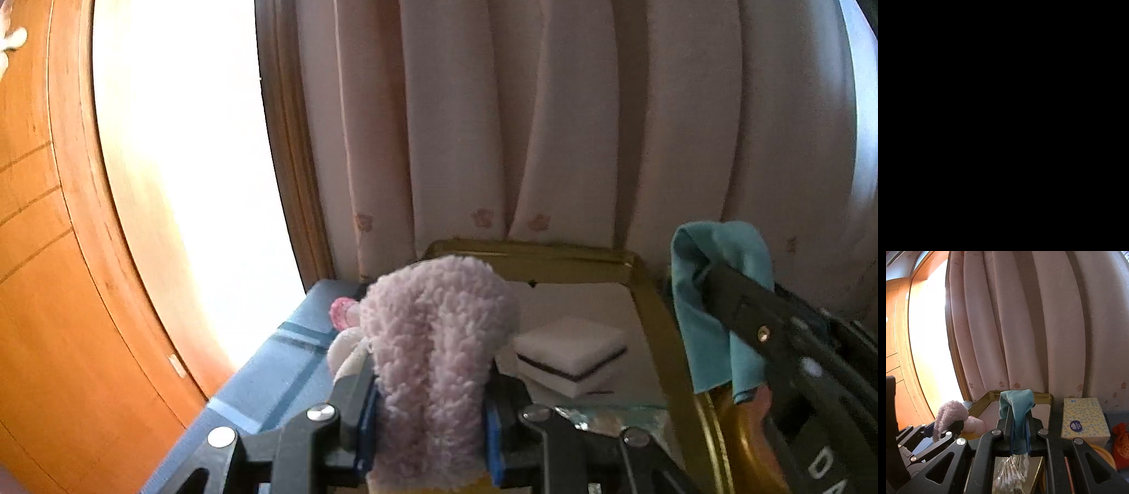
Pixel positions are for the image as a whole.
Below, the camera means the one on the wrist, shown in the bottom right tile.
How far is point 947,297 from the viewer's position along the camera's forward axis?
0.36m

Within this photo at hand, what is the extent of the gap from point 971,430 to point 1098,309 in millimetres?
355

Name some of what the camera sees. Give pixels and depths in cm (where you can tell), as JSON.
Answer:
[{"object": "gold-rimmed tray", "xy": [1043, 395], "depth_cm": 29.5}, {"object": "yellow tissue box", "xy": [1084, 419], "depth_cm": 16.5}, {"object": "red pouch", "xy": [1126, 446]}]

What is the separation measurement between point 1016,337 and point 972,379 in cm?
19.5

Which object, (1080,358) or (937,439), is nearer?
(937,439)

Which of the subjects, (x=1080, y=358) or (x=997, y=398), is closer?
(x=1080, y=358)

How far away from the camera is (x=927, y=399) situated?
0.95 meters

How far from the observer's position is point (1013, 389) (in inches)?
12.84

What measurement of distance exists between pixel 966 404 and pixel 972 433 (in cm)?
22.0

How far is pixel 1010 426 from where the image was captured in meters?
0.08

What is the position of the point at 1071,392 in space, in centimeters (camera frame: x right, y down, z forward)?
(15.8, 4.9, 24.7)

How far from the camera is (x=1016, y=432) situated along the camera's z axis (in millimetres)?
93

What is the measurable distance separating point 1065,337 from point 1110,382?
0.524 feet

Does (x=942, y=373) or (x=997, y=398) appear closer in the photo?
(x=997, y=398)

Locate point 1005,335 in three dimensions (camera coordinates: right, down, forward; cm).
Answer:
(-0.5, -8.1, 24.1)

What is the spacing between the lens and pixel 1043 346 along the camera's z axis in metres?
0.25

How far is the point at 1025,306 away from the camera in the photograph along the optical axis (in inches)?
8.51

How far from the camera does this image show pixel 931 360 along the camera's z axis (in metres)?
1.01
